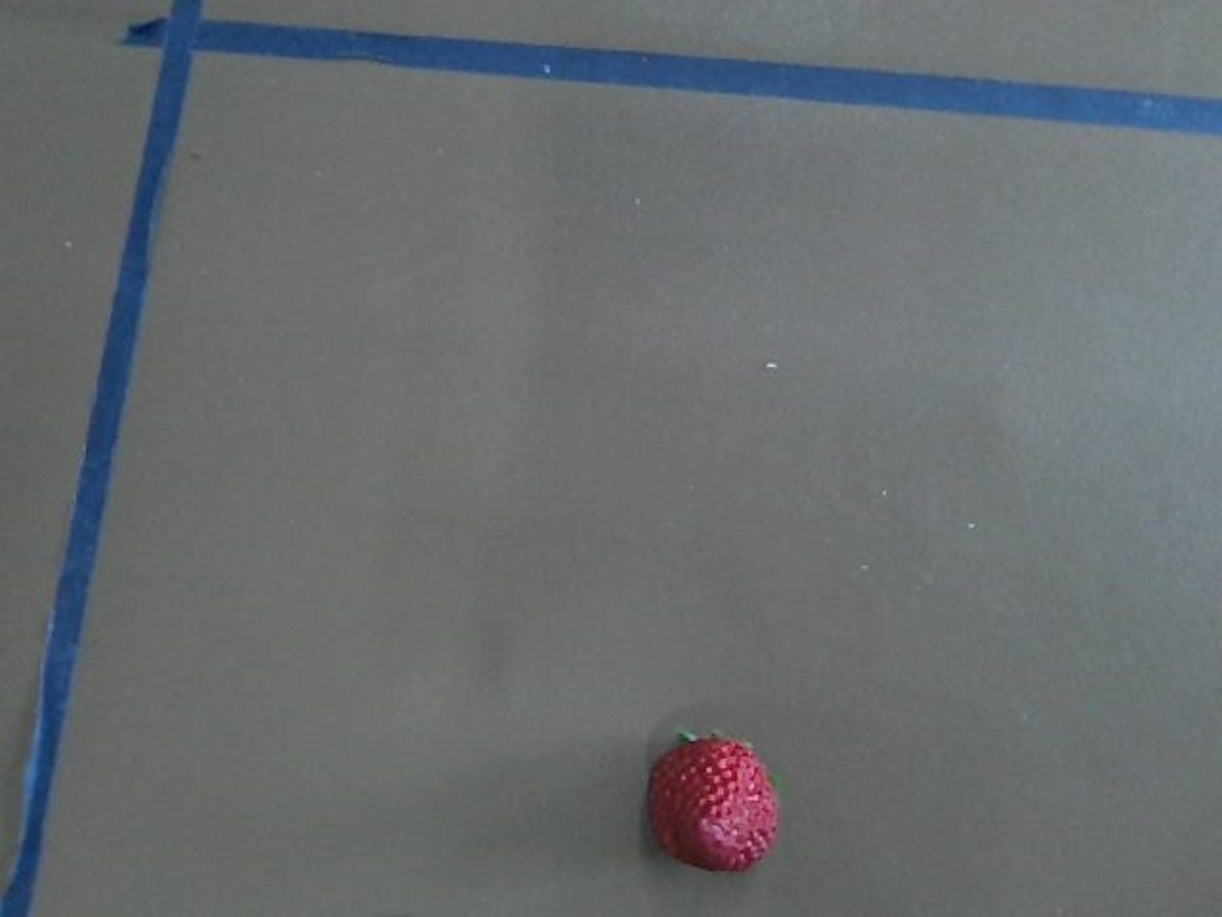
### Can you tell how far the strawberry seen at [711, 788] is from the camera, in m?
0.205 m

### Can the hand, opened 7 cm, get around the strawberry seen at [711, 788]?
Yep

